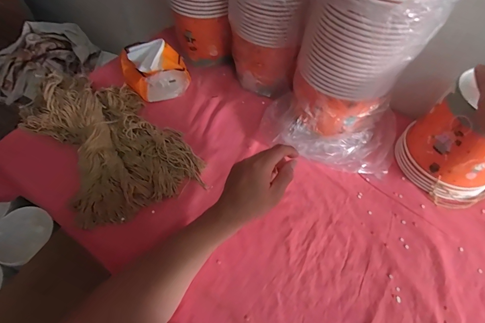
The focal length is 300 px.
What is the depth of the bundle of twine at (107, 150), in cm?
56.3
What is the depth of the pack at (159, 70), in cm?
63.9
